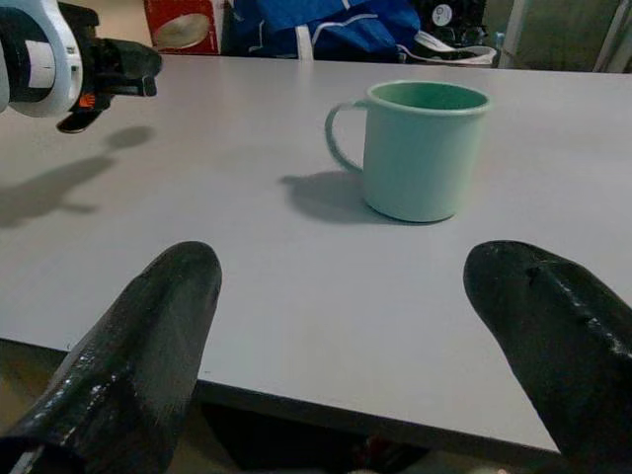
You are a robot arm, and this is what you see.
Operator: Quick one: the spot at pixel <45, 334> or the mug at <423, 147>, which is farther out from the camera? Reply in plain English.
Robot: Checking the mug at <423, 147> against the spot at pixel <45, 334>, the farther from the camera turns out to be the mug at <423, 147>.
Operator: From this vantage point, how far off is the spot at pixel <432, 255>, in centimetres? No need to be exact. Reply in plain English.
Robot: Along the camera's viewing axis, the spot at pixel <432, 255> is 25 centimetres out.
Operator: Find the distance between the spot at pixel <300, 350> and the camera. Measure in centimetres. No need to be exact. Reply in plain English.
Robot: The spot at pixel <300, 350> lies at roughly 19 centimetres from the camera.
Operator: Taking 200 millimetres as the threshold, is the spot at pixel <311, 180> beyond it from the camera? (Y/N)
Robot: Y.
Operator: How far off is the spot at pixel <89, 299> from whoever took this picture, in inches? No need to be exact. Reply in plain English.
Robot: The estimated depth of the spot at pixel <89, 299> from the camera is 9 inches.
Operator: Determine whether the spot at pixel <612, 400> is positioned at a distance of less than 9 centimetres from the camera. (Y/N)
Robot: Y.
